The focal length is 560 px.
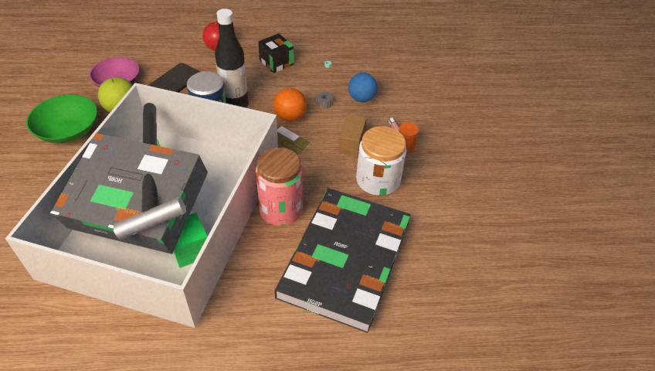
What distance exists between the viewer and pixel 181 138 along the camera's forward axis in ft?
3.87

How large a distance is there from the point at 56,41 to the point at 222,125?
0.59 meters

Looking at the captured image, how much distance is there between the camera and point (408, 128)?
1.16 m

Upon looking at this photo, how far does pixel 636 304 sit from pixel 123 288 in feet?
2.81

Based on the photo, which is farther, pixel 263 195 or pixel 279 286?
pixel 263 195

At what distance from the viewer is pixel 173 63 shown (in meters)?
1.35

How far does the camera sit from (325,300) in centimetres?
91.1

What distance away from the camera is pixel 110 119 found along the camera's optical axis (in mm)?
1050

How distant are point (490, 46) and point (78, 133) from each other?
3.320ft

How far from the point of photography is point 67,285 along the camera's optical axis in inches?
36.48

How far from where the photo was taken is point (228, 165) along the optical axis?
44.70 inches

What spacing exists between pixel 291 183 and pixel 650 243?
2.240ft

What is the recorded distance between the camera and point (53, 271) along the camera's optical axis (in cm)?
90.0

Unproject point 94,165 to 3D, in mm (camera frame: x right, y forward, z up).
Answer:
(-397, 949, 34)

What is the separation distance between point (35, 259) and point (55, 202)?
0.11m

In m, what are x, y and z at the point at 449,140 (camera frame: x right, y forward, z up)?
(0.264, 1.208, 0.098)

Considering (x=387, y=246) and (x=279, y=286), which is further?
(x=387, y=246)

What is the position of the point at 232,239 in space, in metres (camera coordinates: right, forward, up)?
(-0.168, 0.985, -0.095)

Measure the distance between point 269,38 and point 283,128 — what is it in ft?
0.87

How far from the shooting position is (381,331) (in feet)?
2.98
